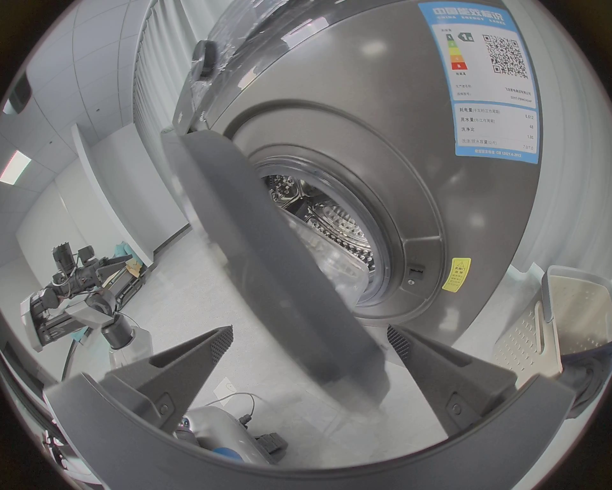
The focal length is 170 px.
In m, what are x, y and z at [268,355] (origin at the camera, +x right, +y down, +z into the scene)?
(-0.159, 0.462, 0.606)

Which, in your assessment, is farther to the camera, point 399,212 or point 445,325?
point 445,325

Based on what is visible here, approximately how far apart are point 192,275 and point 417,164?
5.975 ft

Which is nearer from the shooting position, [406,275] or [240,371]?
[406,275]

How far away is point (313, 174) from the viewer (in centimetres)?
17.8

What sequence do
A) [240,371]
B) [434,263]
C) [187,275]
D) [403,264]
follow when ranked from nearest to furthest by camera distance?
[434,263] < [403,264] < [240,371] < [187,275]

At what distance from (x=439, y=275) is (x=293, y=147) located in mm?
217

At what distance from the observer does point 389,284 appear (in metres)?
0.217

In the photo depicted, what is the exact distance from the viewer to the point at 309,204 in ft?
2.066

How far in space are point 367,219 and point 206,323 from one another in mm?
1085

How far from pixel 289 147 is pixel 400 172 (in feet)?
0.403

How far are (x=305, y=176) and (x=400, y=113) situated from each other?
0.120 m

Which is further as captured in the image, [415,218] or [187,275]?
[187,275]

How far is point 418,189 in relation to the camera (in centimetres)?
11.8

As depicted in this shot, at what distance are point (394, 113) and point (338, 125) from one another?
1.91 inches

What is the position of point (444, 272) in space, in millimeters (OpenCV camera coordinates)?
(148, 30, 146)

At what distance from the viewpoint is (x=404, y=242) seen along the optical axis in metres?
0.163

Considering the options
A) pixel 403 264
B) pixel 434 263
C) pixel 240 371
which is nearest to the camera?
pixel 434 263

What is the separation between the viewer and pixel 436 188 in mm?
105

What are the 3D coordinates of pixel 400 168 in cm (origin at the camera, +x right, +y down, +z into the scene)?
(7.6, -6.2, 11.6)

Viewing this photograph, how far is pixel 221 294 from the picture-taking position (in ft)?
3.405

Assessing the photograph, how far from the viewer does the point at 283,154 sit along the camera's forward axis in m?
0.187

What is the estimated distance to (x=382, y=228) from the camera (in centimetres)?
17.2
